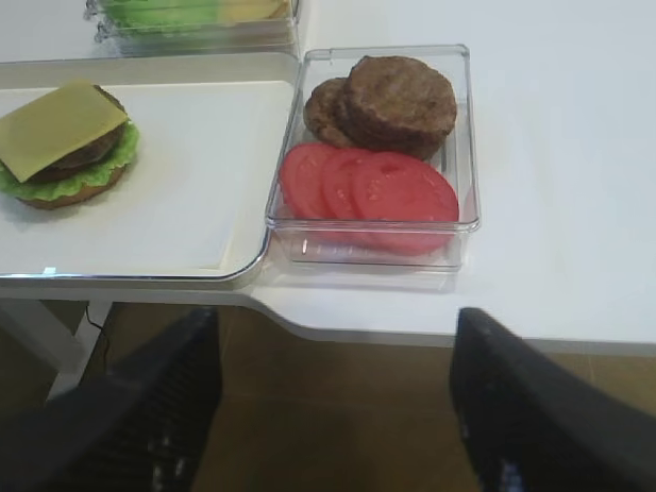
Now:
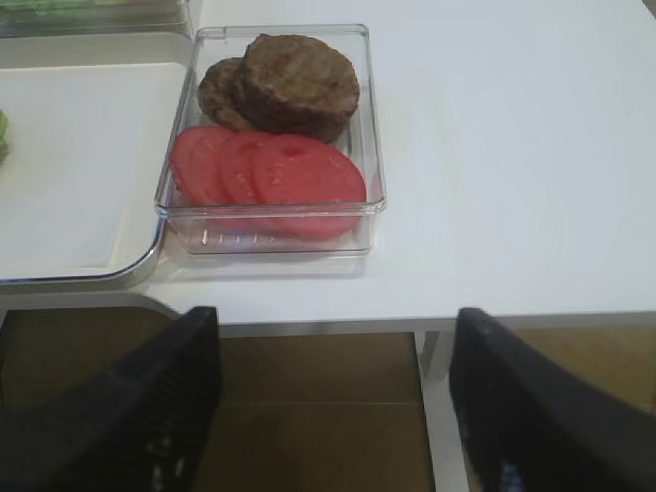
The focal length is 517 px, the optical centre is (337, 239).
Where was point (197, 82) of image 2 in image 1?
[303, 101]
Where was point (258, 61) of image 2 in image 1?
[362, 82]
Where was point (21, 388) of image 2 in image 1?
hidden
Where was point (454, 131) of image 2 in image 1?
[553, 151]
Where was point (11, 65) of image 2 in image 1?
[140, 81]
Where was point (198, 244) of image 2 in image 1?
[298, 253]
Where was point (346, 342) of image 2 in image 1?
[425, 351]
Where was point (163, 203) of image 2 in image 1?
[271, 214]
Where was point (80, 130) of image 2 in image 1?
[198, 142]
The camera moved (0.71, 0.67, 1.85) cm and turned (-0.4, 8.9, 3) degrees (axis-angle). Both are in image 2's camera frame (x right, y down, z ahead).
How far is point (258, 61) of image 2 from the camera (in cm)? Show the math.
Match in image 1: (362, 82)
Lens distortion: small
Without the rotation = (362, 82) rotated by (0.4, -8.9, -3) degrees = (273, 78)
Parallax in y = 78 − 61 = 17 px
Pixels from centre = 78 − 239 = -161 px
Depth = (focal length × move down − pixels from centre × move ahead) ÷ parallax = (517 × 0.67 − (-161) × 1.85) ÷ 17 = (346.39 − (-297.85)) ÷ 17 = 644.24 ÷ 17 = 37.9 cm
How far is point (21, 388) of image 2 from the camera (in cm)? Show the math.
Match in image 1: hidden, so can't triangulate
Estimated depth ≈ 109.7 cm
